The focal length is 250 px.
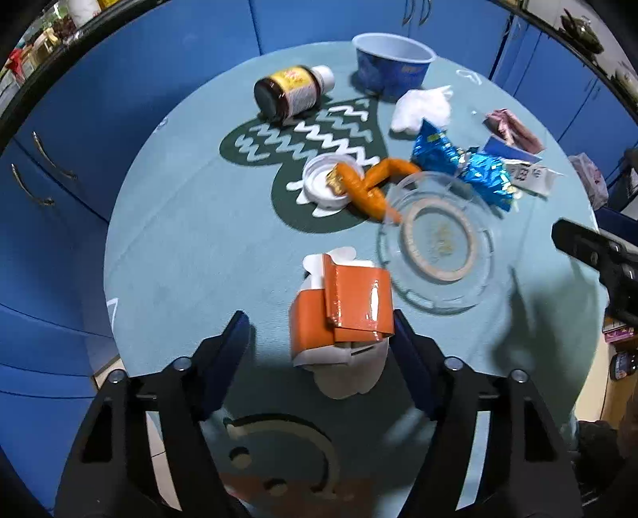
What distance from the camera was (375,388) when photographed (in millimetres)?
120

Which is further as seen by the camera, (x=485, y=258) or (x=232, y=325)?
(x=485, y=258)

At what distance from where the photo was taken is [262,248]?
154mm

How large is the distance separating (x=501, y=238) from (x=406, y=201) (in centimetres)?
8.1

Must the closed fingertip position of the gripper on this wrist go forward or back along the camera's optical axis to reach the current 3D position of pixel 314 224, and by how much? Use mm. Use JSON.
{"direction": "forward", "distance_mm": 27}

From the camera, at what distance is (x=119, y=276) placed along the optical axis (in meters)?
0.15

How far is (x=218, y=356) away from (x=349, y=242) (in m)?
0.10

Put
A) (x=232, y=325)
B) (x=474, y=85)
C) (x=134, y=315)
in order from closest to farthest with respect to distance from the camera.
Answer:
(x=232, y=325)
(x=134, y=315)
(x=474, y=85)

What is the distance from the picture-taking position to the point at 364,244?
15.1 cm

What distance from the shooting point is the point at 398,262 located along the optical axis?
14.5cm

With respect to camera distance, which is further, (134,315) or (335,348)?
(134,315)

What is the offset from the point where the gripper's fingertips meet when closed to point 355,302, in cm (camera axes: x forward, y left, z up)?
(-2.4, -1.7, 1.5)

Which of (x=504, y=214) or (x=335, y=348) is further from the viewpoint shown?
(x=504, y=214)

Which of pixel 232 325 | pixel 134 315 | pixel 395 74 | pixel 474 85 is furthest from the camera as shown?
pixel 474 85

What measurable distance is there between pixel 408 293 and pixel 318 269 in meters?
0.06

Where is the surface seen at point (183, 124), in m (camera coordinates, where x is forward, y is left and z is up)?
(0.215, 0.149, 0.146)

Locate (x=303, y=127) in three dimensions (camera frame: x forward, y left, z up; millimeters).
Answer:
(193, 12, 112)

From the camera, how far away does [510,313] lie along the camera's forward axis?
0.13 meters

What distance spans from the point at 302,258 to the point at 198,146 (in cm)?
15.4

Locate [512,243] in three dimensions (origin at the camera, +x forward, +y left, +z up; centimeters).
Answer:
(14.5, -14.9, 1.0)

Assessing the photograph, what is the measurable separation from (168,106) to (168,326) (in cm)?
30.8

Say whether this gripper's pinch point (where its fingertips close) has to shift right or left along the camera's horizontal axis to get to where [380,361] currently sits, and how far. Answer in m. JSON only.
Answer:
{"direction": "right", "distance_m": 0.031}

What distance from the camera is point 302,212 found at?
0.530 ft

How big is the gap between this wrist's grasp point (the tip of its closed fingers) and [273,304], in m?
0.03

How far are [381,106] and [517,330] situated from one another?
225mm

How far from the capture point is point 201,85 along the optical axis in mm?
264

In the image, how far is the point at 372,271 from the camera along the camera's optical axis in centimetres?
11.2
